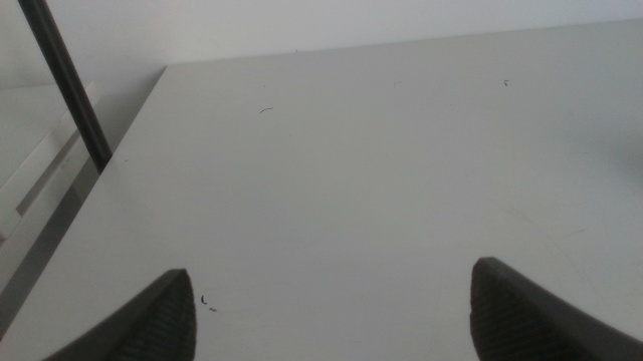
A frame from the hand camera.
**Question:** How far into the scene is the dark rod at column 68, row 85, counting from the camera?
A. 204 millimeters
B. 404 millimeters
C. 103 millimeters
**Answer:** B

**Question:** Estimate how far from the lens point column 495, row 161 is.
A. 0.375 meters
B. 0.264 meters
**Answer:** A

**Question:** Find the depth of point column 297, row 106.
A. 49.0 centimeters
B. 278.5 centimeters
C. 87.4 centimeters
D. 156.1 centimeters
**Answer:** A

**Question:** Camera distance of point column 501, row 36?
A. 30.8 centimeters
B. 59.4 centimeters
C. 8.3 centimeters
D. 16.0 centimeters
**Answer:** B

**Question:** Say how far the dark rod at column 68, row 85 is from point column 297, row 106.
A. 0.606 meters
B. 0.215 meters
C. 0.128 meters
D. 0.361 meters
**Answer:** B

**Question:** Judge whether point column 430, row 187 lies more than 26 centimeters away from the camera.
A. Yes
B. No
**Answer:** A

